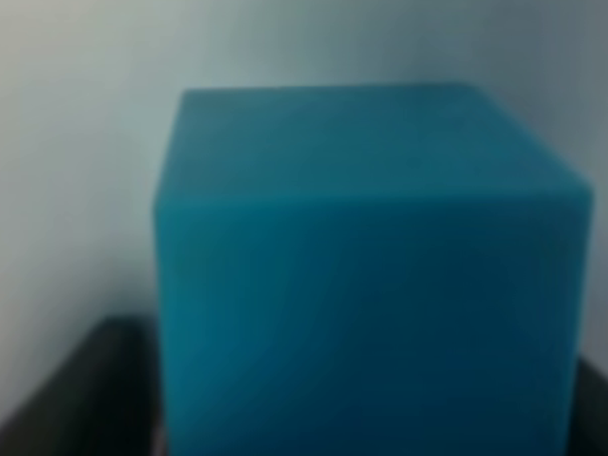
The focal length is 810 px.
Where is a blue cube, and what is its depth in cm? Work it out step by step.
Position in the image: (371, 246)
Opposite edges: (158, 276), (583, 276)
Span in pixels = 583 - 158 = 425 px
True span ≈ 3.7 cm
Distance from the camera = focal length * true span / span in pixels = 810 * 3.7 / 425 = 7.1 cm
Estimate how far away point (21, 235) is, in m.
0.11
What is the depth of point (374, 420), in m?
0.08
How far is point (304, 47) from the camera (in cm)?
10.2
